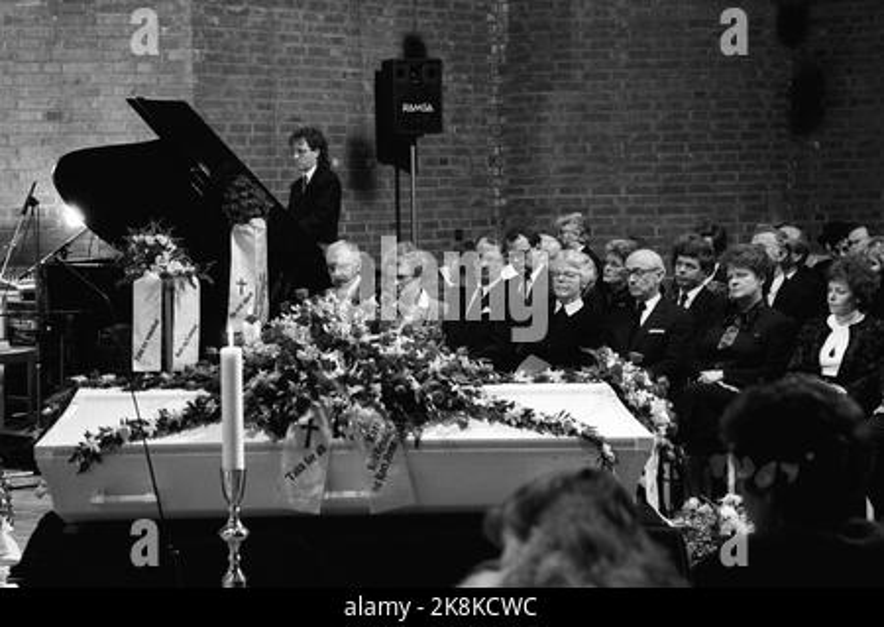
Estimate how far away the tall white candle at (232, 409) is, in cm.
577.1
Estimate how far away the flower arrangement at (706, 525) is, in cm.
1212.4
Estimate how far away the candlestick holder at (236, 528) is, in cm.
589.0
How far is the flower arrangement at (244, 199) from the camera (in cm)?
1652.9
